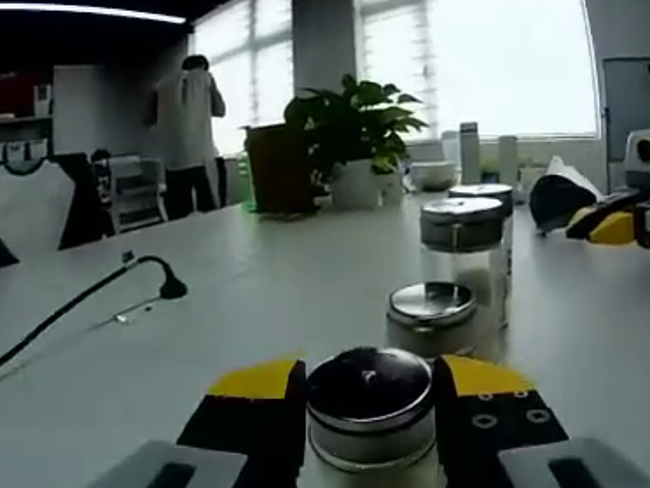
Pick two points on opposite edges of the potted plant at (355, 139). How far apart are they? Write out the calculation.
Real size ≈ 30.6 cm
Edges: (312, 163), (410, 110)
Apparent size = √((410 − 312)² + (163 − 110)²) = 111 px
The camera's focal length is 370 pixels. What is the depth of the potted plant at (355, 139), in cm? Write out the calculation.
Distance = focal length × real size ÷ apparent size = 370 × 30.6 ÷ 111 = 102.0 cm
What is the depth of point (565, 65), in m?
2.087
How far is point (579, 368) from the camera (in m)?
0.219
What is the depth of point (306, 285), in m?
0.455
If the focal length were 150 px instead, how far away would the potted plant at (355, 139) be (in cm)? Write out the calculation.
Distance = focal length × real size ÷ apparent size = 150 × 30.6 ÷ 111 = 41.4 cm
